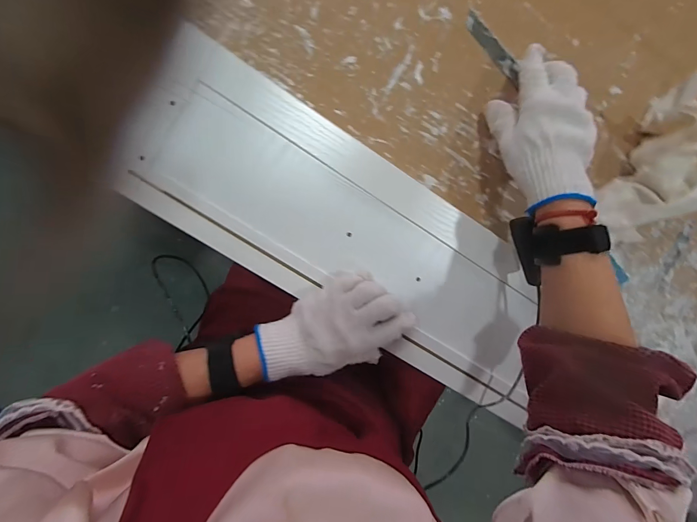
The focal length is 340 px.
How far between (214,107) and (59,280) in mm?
1143

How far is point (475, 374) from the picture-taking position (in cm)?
41.3

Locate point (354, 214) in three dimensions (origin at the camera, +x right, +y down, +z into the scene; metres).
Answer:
(0.007, -0.051, 0.378)

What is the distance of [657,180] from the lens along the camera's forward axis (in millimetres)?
351

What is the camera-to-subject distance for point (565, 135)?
0.297m

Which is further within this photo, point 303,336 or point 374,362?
point 374,362

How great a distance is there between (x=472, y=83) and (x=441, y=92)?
0.035 m

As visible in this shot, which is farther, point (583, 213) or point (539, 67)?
point (539, 67)

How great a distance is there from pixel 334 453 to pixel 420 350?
211mm

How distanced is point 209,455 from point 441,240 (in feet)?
0.963

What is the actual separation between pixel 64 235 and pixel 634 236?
57.05 inches

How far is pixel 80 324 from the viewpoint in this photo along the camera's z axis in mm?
1120

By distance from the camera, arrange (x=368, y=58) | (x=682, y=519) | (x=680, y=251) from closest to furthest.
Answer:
(x=682, y=519), (x=368, y=58), (x=680, y=251)

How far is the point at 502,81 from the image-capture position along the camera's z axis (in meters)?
0.376

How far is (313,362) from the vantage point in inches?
13.45

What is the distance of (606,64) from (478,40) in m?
0.150

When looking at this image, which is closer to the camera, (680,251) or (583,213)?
(583,213)

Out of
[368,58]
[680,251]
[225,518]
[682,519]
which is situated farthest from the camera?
[680,251]

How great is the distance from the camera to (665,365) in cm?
23.4

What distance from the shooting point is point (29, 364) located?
3.666ft

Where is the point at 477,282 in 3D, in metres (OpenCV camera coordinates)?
(0.148, 0.025, 0.398)

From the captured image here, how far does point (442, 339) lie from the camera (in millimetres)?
406

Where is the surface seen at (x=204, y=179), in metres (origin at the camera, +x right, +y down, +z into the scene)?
(-0.149, -0.084, 0.357)
